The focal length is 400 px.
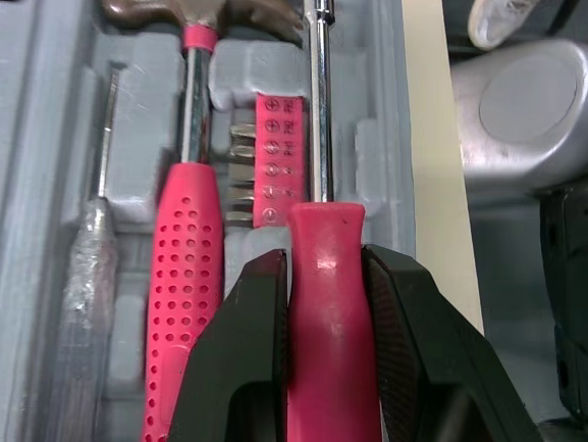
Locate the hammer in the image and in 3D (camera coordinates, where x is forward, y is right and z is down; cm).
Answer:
(189,247), at (12.6, -3.3, 0.8)

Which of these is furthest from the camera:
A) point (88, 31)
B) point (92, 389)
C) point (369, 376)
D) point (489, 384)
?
point (88, 31)

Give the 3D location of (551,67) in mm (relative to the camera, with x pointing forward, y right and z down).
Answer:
(247, 160, -95)

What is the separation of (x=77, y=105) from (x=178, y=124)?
0.034 meters

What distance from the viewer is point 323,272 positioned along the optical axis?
87 mm

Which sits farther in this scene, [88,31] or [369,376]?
[88,31]

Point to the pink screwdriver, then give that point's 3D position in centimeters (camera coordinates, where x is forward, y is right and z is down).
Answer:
(321, 136), at (11.7, 0.8, -2.5)

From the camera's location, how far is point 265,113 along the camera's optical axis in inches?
5.45

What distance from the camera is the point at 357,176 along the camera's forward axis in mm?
138

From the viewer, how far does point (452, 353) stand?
0.061 metres

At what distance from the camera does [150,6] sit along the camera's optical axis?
148 mm

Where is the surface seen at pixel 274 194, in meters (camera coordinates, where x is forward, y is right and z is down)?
(0.132, -0.007, -0.009)

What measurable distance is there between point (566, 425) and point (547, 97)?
19.6 cm

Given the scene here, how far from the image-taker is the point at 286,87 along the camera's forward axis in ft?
0.462

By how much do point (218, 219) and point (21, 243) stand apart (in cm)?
6.1

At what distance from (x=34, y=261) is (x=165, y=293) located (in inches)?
1.66

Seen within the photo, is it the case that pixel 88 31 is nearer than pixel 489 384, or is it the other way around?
pixel 489 384

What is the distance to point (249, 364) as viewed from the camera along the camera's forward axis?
0.198 feet

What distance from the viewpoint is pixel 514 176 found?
10.41 inches
